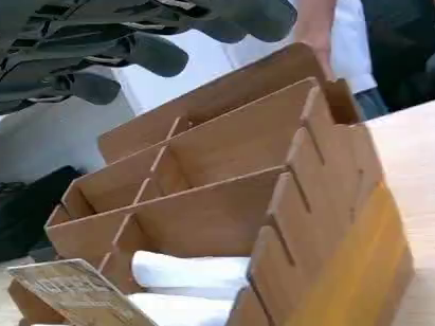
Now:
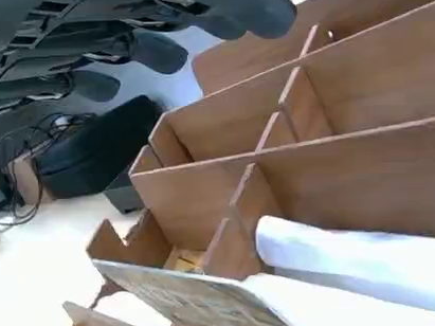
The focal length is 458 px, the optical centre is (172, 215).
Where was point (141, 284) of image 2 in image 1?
[36, 280]
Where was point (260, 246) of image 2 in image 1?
[135, 272]
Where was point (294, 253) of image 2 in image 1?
[157, 275]
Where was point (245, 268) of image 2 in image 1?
[125, 288]
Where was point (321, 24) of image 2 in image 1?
[181, 117]
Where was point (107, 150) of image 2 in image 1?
[34, 216]
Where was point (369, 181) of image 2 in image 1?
[200, 222]
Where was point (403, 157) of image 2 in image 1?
[215, 205]
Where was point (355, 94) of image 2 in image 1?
[202, 166]
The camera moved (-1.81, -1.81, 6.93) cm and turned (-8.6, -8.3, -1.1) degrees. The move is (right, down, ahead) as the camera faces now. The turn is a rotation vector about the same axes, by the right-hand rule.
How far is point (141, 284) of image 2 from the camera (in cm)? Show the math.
Same point in image 1: (36, 280)
Lens distortion: small
Without the rotation = (36, 280) rotated by (8.6, 8.3, 1.1) degrees = (106, 208)
Parallax in y = 208 - 284 = -76 px
Pixels from centre = 208 - 215 = -7 px
Depth = (focal length × move down - pixels from centre × move ahead) / parallax = (458 × (-1.81) - (-7) × 6.93) / (-76) = (-828.98 - (-48.51)) / (-76) = -780.47 / (-76) = 10.3 cm
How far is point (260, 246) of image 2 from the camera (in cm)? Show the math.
Same point in image 1: (135, 272)
Lens distortion: small
Without the rotation = (135, 272) rotated by (8.6, 8.3, 1.1) degrees = (201, 203)
Parallax in x = 201 - 260 = -59 px
Pixels from centre = 201 - 172 = 29 px
Depth = (focal length × move right - pixels from centre × move ahead) / parallax = (458 × (-1.81) - 29 × 6.93) / (-59) = (-828.98 - 200.97) / (-59) = -1029.95 / (-59) = 17.5 cm
